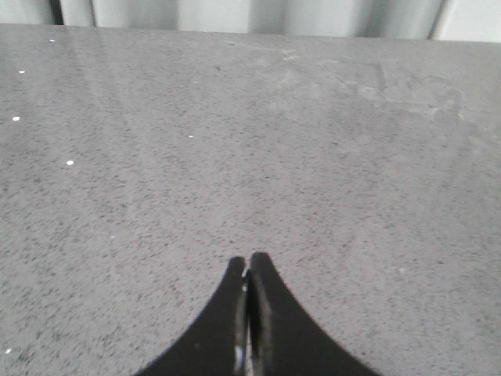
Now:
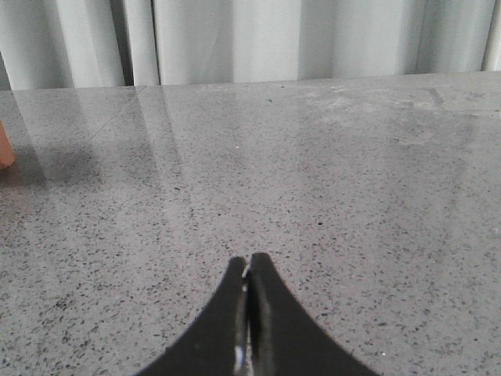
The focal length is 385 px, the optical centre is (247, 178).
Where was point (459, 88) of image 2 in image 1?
[403, 68]
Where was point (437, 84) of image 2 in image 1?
[385, 58]
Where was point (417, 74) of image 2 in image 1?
[368, 38]
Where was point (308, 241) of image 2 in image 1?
hidden
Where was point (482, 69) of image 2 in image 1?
[430, 38]
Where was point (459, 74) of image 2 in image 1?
[406, 42]
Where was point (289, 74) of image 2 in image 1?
[239, 26]
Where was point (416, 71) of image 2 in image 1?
[367, 35]
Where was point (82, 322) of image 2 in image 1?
out of view
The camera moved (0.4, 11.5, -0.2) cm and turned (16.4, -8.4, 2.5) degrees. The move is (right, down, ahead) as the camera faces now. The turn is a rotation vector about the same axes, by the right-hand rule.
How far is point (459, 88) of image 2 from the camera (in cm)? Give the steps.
In image 1: (403, 68)
Lens distortion: small
With the camera's turn undone = (403, 68) rotated by (-16.4, 8.4, -2.5) degrees = (462, 169)
Shift in y = 169 - 88 = 81 px
Pixels from centre = 169 - 178 = -9 px
Depth = (focal length × move down - pixels from centre × move ahead) / shift = (385 × 11.5 - (-9) × (-0.2)) / 81 = (4427.5 - 1.8) / 81 = 4425.7 / 81 = 54.6 cm
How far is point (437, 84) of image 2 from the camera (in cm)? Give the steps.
In image 1: (385, 58)
Lens distortion: small
With the camera's turn undone = (385, 58) rotated by (-16.4, 8.4, -2.5) degrees = (441, 161)
Shift in y = 161 - 84 = 77 px
Pixels from centre = 161 - 178 = -17 px
Depth = (focal length × move down - pixels from centre × move ahead) / shift = (385 × 11.5 - (-17) × (-0.2)) / 77 = (4427.5 - 3.4) / 77 = 4424.1 / 77 = 57.5 cm
